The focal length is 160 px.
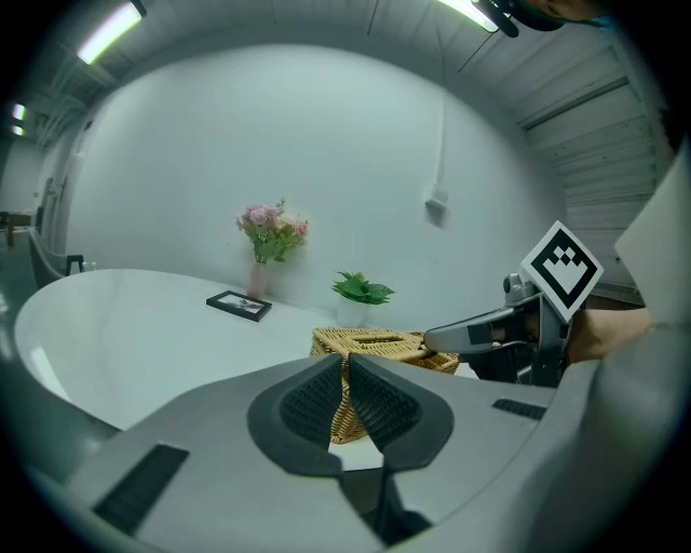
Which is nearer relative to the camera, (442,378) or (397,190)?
(442,378)

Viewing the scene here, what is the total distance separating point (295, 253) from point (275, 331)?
319 mm

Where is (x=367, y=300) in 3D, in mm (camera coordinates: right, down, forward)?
(71, 81, 506)

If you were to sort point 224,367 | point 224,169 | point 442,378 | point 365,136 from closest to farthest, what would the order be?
point 442,378, point 224,367, point 224,169, point 365,136

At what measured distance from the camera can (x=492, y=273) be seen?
788mm

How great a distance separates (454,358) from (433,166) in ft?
2.716

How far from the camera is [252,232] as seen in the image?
45.2 centimetres

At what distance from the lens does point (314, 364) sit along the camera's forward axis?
0.091 m

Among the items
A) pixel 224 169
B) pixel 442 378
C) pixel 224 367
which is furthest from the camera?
pixel 224 169

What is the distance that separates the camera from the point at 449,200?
2.266 ft

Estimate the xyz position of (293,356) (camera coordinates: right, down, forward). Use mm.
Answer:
(-106, 168, 305)

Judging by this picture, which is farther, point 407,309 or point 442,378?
point 407,309

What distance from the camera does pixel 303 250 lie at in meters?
0.610

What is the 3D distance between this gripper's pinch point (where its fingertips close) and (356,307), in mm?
403

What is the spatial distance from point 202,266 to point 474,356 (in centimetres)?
85.1

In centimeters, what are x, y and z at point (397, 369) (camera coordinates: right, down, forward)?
(2.9, 5.3, 8.1)

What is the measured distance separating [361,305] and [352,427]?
37.2cm

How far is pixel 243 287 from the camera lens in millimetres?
588

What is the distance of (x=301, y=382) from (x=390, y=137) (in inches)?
35.60

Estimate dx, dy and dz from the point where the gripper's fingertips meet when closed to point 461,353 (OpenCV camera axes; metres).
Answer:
(0.112, 0.028, 0.028)

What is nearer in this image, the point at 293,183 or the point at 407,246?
the point at 293,183

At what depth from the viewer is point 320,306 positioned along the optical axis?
644 millimetres

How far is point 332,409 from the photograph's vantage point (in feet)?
0.285

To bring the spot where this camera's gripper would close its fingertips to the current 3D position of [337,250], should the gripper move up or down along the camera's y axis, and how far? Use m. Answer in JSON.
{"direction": "up", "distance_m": 0.151}

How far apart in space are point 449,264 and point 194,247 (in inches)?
45.76

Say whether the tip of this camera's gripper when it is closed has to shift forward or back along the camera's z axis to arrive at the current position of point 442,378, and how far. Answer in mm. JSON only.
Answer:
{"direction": "back", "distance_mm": 43}

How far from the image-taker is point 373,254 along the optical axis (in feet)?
2.144
